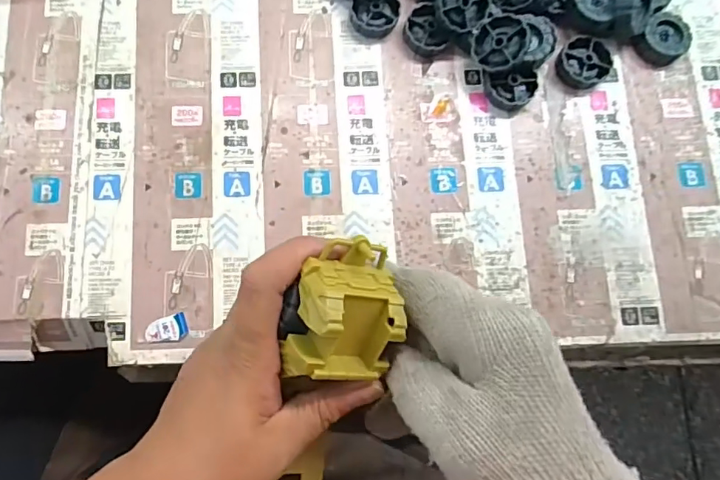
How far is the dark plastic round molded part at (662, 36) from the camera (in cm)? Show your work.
Opposite edges: (683, 19), (645, 63)
Actual size ≈ 4.5 cm
Apparent size = √((683 − 645)² + (63 − 19)²) = 58 px
Focal length ≈ 520 px
Depth = focal length × actual size ÷ apparent size = 520 × 4.5 ÷ 58 = 40.3 cm
